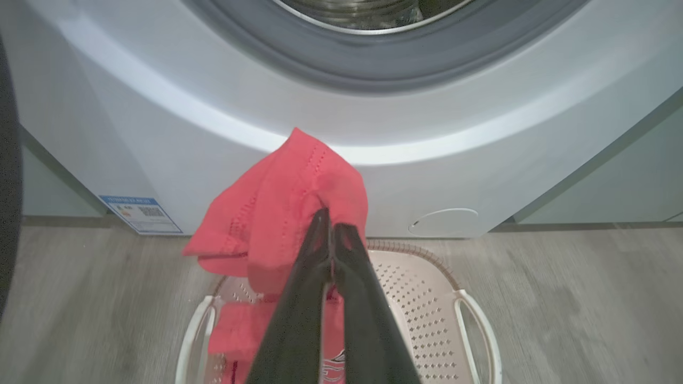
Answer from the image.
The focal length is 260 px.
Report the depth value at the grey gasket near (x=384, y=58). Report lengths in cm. Somewhere near 22.4 cm.
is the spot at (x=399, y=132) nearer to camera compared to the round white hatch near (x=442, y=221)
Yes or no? Yes.
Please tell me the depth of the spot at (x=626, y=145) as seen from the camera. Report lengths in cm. 29.7 cm or so.
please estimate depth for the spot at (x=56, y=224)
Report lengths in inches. That's 18.0 in.
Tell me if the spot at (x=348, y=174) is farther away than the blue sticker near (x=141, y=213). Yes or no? No.
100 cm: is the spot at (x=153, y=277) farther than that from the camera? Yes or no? No.
